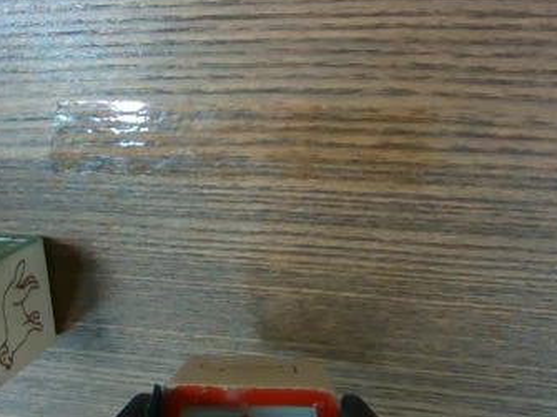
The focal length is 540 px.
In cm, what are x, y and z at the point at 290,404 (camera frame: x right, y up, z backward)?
(0.2, -3.1, -8.5)

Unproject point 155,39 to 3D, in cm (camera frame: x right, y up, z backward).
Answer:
(-2.8, 3.9, -12.3)

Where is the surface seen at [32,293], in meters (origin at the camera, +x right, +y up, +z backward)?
(-0.063, -0.022, -0.134)

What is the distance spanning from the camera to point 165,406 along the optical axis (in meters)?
0.085

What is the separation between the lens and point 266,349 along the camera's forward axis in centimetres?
13.8

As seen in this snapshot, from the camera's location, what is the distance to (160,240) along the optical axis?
13.5cm

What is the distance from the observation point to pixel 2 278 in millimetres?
123

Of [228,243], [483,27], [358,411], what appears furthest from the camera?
[228,243]

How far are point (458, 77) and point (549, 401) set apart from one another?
0.260ft

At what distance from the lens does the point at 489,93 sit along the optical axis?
0.115 m

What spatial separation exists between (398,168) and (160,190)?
5.7cm

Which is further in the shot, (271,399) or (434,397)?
(434,397)

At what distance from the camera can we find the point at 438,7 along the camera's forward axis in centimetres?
11.2

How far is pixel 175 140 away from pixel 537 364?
0.328 ft

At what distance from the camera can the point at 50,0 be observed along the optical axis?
0.408 feet

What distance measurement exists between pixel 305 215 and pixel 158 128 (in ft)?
0.132

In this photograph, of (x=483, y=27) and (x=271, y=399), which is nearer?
(x=271, y=399)

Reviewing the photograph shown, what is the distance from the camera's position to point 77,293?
0.143 metres

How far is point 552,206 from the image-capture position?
11.8cm

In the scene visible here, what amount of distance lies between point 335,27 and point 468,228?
0.053 metres

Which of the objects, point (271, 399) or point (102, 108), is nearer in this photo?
point (271, 399)

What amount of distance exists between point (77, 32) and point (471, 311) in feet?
0.371

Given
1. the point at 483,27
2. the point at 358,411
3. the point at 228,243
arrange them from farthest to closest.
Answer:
the point at 228,243
the point at 483,27
the point at 358,411
